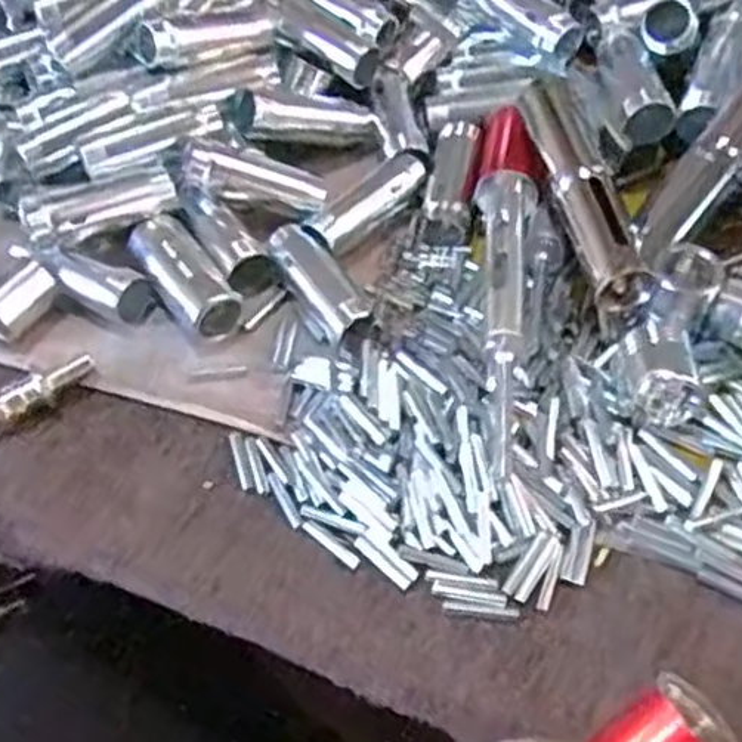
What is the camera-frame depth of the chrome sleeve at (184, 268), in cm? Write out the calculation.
Edges: (140, 223), (228, 334)
True span parallel to the image plane ≈ 6.7 cm
Apparent span = sqrt((228 - 140)^2 + (334 - 223)^2) = 142 px
Focal length ≈ 930 px
Distance from the camera = focal length * true span / apparent span = 930 * 6.7 / 142 = 43.9 cm
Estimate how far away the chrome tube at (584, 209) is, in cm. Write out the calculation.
Edges: (538, 80), (631, 309)
True span parallel to the image plane ≈ 11.2 cm
Apparent span = sqrt((631 - 538)^2 + (309 - 80)^2) = 247 px
Distance from the camera = focal length * true span / apparent span = 930 * 11.2 / 247 = 42.2 cm
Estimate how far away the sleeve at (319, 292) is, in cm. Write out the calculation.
Edges: (279, 227), (352, 329)
True span parallel to the image plane ≈ 5.9 cm
Apparent span = sqrt((352 - 279)^2 + (329 - 227)^2) = 125 px
Distance from the camera = focal length * true span / apparent span = 930 * 5.9 / 125 = 43.9 cm
